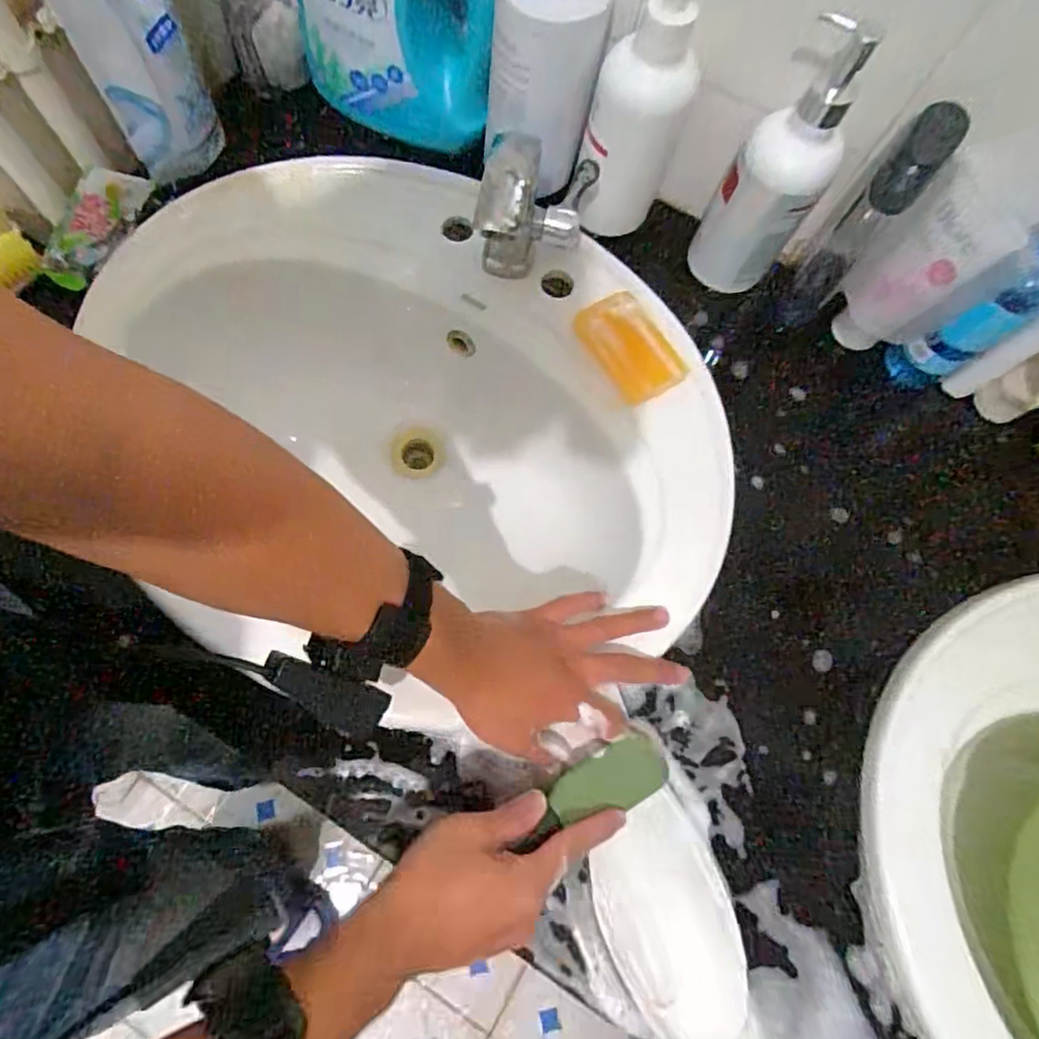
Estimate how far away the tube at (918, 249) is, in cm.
48.5
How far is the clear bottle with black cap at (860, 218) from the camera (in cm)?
47.4
